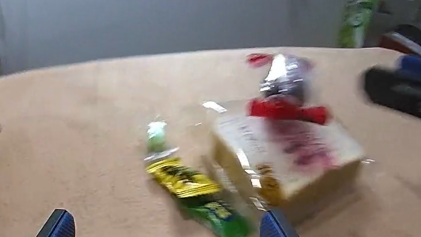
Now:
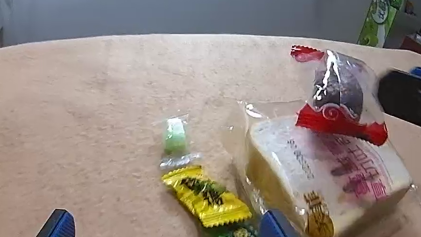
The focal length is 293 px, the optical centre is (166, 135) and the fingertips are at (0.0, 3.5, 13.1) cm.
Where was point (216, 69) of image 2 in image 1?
[191, 81]
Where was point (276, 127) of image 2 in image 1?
[235, 120]
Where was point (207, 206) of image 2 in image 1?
[182, 184]
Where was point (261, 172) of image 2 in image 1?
[223, 155]
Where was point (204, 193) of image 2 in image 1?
[181, 175]
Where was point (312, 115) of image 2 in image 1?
[262, 105]
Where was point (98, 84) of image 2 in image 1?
[90, 100]
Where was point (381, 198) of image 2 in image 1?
[332, 168]
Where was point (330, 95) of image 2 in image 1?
[277, 87]
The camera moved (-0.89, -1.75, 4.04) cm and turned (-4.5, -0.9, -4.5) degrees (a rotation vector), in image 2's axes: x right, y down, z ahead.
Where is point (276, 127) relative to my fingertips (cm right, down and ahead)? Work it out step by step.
Same point in image 1: (235, 120)
Lens distortion: too large to triangulate
Estimated depth: about 13.8 cm
Right of the camera: about 5.4 cm
Down from the camera: about -0.4 cm
Offset = (right, down, depth) - fingertips = (5.4, -0.4, 13.8) - (0.0, 3.5, 13.1) = (5.4, -3.9, 0.7) cm
Would closing now pinch that exact spot? no
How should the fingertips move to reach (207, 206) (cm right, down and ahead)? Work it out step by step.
Same point in image 1: (182, 184)
Lens distortion: small
With the camera's turn undone = (182, 184) rotated by (4.5, 0.9, 4.5) degrees = (183, 162)
Parallax in y = 162 - 206 = -44 px
Pixels from centre = 162 - 135 = 27 px
Depth = (focal length * move down - pixels from centre * move ahead) / parallax = (293 * (-1.75) - 27 * 4.04) / (-44) = (-512.75 - 109.08) / (-44) = -621.83 / (-44) = 14.1 cm
Right of the camera = (x - centre x) * depth / focal length = (207 - 166) * 14.1 / 293 = 2.0 cm
Down from the camera = (y - centre y) * depth / focal length = (206 - 135) * 14.1 / 293 = 3.4 cm
Offset = (right, down, depth) - fingertips = (2.0, 3.4, 14.1) - (0.0, 3.5, 13.1) = (2.0, -0.1, 1.0) cm
Would closing now pinch that exact spot? maybe
